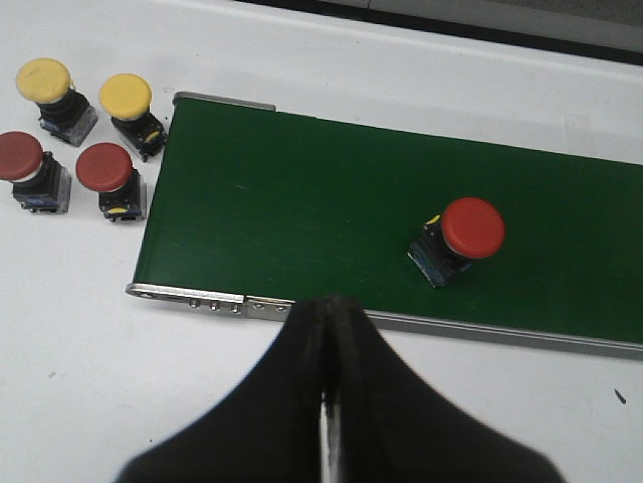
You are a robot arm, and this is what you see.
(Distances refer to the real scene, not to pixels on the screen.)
Prompt: What's the straight distance from the spot at pixel (95, 438) over to the spot at pixel (361, 459)? Round it. Use a full sentence.
Response: The distance from the spot at pixel (95, 438) to the spot at pixel (361, 459) is 36 centimeters.

Prompt: How far does the camera sit from the spot at pixel (357, 63)? Round it. Use a full sentence.
Response: The spot at pixel (357, 63) has a depth from the camera of 50 centimeters.

Prompt: I'm trying to tell which is farther from the camera, the spot at pixel (137, 358) or the spot at pixel (56, 20). Use a full sentence.
Response: For the spot at pixel (137, 358) versus the spot at pixel (56, 20), the deeper object is the spot at pixel (56, 20).

Prompt: What is the Euclidean distance between the spot at pixel (56, 20) and the spot at pixel (137, 358)? Round it. Use a full sentence.
Response: Measured point to point, the spot at pixel (56, 20) and the spot at pixel (137, 358) are 33 centimeters apart.

Prompt: please estimate depth for the spot at pixel (222, 385)
Round it. Use a full sentence.
Response: The scene depth at the spot at pixel (222, 385) is 38 centimeters.

Prompt: distance from camera to the spot at pixel (95, 438)? Round it. Use a full sentence.
Response: From the lens, the spot at pixel (95, 438) is about 36 centimeters away.

Prompt: Which sits closer to the camera, the spot at pixel (361, 459) or the spot at pixel (417, 287), in this frame? Use a full sentence.
Response: Measured from the camera, the closer of the spot at pixel (361, 459) and the spot at pixel (417, 287) is the spot at pixel (361, 459).

